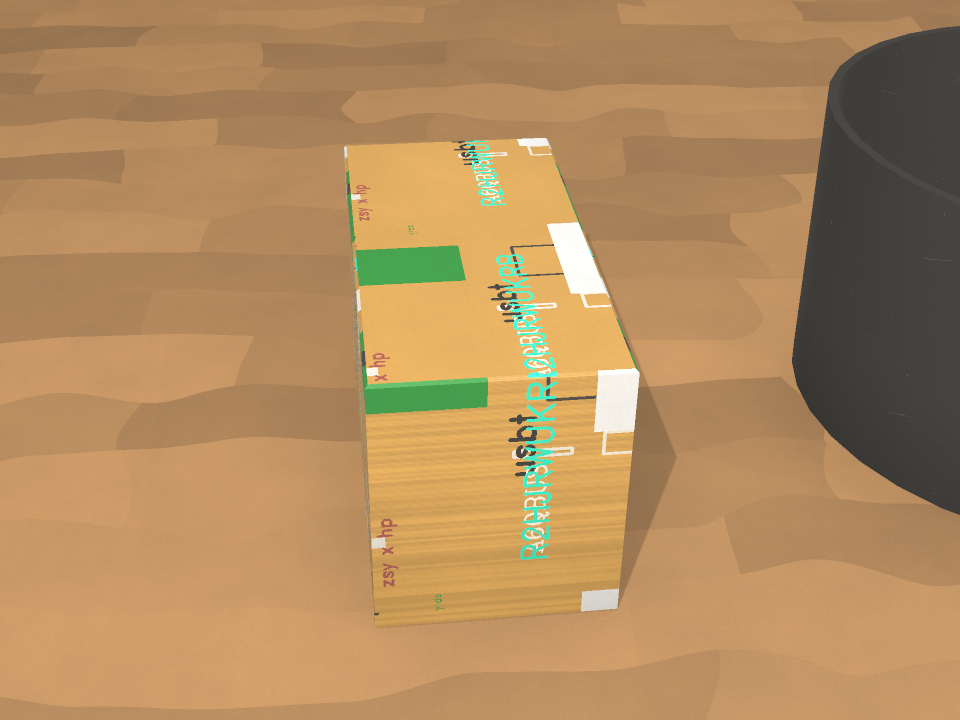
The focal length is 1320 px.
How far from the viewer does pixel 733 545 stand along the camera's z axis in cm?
37.4

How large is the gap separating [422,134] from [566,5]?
19.7 centimetres

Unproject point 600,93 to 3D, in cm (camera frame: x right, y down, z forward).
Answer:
(5.9, -13.1, 64.9)

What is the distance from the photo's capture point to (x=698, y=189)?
562mm

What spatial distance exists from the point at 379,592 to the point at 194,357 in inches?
5.78

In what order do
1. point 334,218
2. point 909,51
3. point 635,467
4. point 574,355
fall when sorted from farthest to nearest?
point 334,218, point 909,51, point 635,467, point 574,355

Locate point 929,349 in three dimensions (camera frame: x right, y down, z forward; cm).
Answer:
(12.5, -0.3, 36.8)

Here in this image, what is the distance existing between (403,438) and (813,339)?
0.549 ft

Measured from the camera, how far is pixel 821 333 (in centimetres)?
41.2

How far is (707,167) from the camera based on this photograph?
1.904ft

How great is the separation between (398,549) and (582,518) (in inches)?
1.84

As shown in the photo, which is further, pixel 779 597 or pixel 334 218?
pixel 334 218

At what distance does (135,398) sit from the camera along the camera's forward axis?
1.410 feet

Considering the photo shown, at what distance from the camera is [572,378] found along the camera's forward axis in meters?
0.31

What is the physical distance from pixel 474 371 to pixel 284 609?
0.09 m

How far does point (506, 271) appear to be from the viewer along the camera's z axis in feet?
1.14

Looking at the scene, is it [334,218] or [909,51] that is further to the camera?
[334,218]

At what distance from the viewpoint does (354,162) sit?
40.1 cm

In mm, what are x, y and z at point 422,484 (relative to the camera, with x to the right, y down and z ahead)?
(-14, 30, 320)

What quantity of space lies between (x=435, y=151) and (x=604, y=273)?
116 mm

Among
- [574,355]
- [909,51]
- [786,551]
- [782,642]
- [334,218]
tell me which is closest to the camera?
[574,355]

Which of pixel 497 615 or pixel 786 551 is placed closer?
pixel 497 615

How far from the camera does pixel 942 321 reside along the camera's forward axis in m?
0.36
